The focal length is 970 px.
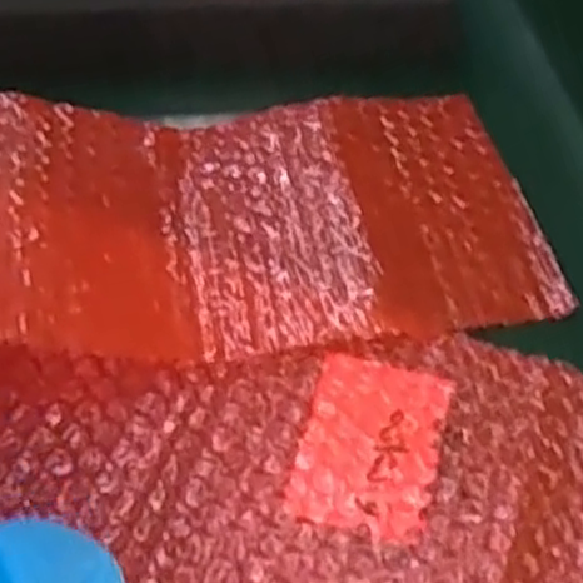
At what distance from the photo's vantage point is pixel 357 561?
336 millimetres

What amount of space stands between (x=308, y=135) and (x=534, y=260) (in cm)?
11.8

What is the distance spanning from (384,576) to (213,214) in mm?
173

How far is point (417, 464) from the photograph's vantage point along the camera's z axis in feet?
1.17

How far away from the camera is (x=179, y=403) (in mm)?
370

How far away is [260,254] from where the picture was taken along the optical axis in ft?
1.34

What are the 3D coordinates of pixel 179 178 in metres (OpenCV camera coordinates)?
(-0.051, -0.052, 0.440)

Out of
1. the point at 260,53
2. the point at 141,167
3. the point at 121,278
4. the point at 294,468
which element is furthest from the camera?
the point at 260,53

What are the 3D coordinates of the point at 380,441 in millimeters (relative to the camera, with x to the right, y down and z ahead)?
(33, 55, 362)

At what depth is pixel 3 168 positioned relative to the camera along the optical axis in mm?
402

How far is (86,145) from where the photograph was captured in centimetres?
42.7

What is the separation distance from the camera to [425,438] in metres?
0.36

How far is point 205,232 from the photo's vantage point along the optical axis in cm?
42.0

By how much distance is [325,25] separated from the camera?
1.603 feet

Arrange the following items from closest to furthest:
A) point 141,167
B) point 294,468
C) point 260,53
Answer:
point 294,468 < point 141,167 < point 260,53

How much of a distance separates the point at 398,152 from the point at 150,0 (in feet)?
0.49

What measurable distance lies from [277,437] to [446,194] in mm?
143

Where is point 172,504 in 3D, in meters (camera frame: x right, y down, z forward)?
(-0.041, 0.074, 0.345)

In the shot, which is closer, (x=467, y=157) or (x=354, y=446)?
(x=354, y=446)

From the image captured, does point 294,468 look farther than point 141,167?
No

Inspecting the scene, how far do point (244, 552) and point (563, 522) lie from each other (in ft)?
0.37

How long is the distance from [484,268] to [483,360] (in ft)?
0.16

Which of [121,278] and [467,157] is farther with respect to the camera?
[467,157]
